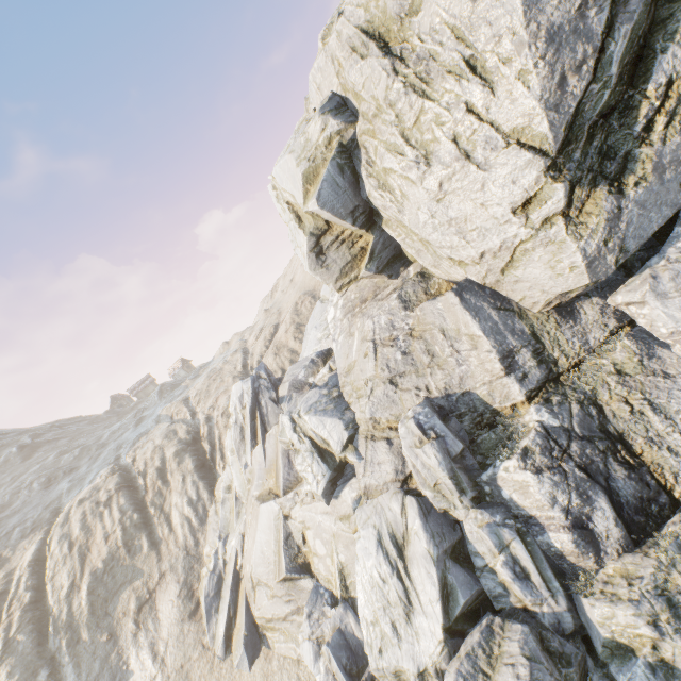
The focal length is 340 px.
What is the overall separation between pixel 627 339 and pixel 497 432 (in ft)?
17.4

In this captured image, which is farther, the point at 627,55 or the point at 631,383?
the point at 631,383

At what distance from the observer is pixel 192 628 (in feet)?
71.1

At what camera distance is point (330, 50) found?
49.2 ft

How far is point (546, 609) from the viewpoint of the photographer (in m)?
10.4

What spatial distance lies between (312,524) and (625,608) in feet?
42.9

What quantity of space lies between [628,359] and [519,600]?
8636 millimetres

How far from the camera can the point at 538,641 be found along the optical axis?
9.77 m

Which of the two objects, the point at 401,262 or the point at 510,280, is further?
the point at 401,262

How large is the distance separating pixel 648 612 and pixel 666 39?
15013 mm

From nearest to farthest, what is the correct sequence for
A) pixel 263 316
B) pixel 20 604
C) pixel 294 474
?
pixel 294 474, pixel 20 604, pixel 263 316

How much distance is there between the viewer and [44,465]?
59156mm

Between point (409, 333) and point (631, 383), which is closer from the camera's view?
point (631, 383)

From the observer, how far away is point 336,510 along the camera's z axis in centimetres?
1716

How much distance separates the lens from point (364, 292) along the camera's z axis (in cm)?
1972

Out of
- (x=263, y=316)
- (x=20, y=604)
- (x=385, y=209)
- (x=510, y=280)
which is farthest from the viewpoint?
(x=263, y=316)

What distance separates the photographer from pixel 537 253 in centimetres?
1174

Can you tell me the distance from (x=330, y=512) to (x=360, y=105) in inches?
757

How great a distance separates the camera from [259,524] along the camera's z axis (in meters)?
20.7

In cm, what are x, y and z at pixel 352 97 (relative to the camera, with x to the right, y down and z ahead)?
(54, -1077, 1508)

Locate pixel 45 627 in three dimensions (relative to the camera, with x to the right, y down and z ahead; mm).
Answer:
(-22967, 22305, 26484)

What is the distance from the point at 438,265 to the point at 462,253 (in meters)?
1.76

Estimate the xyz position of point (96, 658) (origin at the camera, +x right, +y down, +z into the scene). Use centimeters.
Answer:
(-1643, 2137, 2291)
